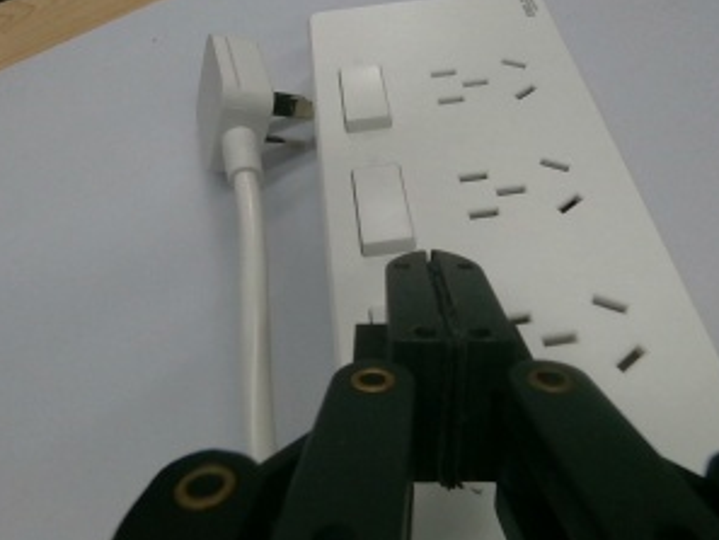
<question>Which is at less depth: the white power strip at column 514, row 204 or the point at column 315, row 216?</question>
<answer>Between the white power strip at column 514, row 204 and the point at column 315, row 216, the one closer to the camera is the white power strip at column 514, row 204.</answer>
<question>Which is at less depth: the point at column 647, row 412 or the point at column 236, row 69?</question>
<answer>Between the point at column 647, row 412 and the point at column 236, row 69, the one closer to the camera is the point at column 647, row 412.</answer>
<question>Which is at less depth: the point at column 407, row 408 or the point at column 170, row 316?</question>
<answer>Between the point at column 407, row 408 and the point at column 170, row 316, the one closer to the camera is the point at column 407, row 408.</answer>
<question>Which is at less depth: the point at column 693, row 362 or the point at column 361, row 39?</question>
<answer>Between the point at column 693, row 362 and the point at column 361, row 39, the one closer to the camera is the point at column 693, row 362.</answer>
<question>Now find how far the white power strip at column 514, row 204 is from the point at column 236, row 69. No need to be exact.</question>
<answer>The point at column 236, row 69 and the white power strip at column 514, row 204 sit about 93 millimeters from each other.</answer>
